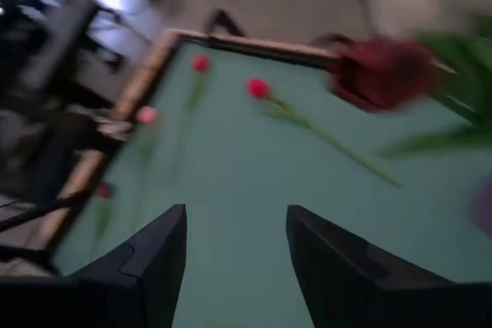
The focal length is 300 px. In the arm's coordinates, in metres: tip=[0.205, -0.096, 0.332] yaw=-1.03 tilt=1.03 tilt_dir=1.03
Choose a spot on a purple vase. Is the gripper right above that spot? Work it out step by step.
Purple vase: pixel (485, 208)
Going straight down, the gripper lands at: (401, 292)
Offset right in the image ≈ 0.103 m
Offset up in the image ≈ 0.080 m
Image right, in the arm's axes = (cos(yaw), sin(yaw)) = (cos(-1.03), sin(-1.03)) = (0.515, -0.857)
Image up, in the arm's axes = (-sin(yaw), cos(yaw)) = (0.857, 0.515)
Move = offset right × image right + offset up × image up = 0.103 × (0.515, -0.857) + 0.080 × (0.857, 0.515) = (0.122, -0.047) m
Goal = tip + move = (0.205, -0.096) + (0.122, -0.047) = (0.327, -0.143) m
Distance to move = √(0.122² + (-0.047)²) = 0.131 m
Lined up (within 0.02 m)? 0.131 ≥ 0.02, so no
